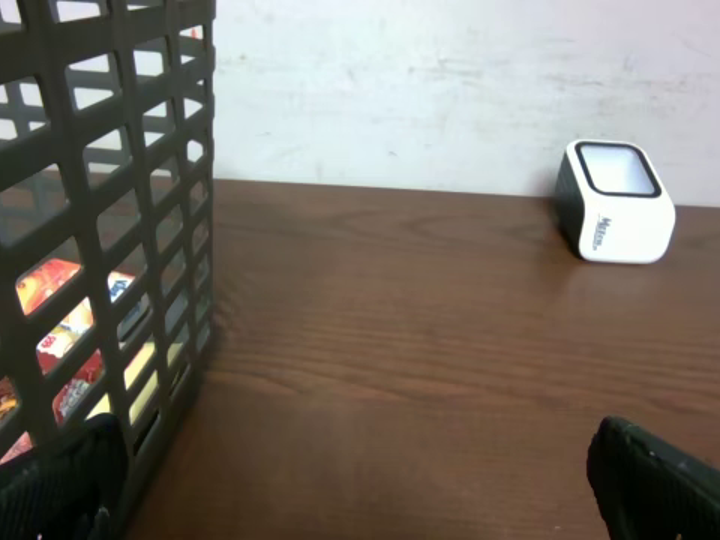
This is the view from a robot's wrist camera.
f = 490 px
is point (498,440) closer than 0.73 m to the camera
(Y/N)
Y.
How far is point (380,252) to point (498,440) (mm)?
227 mm.
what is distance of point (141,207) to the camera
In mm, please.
184 mm.
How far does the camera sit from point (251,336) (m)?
0.367 m.
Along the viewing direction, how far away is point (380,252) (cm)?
47.8 cm.
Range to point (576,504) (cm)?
26.4 cm.
